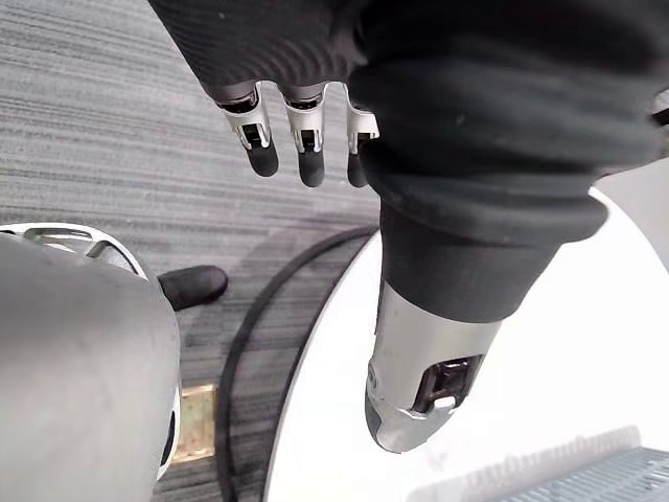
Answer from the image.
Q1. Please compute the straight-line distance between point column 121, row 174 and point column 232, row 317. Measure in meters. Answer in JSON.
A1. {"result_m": 0.296}

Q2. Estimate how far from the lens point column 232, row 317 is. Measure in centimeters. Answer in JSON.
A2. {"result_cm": 54.9}

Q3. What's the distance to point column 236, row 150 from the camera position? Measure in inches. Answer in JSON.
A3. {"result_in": 23.5}

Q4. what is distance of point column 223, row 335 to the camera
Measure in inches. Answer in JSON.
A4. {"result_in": 21.3}

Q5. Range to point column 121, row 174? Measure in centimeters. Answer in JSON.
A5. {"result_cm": 52.0}

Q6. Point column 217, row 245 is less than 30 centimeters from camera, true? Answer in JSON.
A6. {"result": false}

